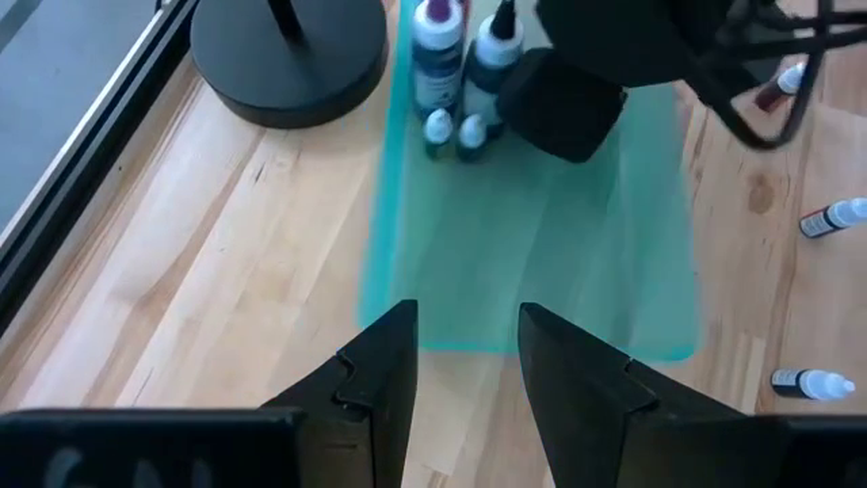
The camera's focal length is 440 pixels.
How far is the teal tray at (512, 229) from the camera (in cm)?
33.4
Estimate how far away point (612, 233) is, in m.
0.33
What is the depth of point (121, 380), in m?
0.29
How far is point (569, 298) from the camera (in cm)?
31.1
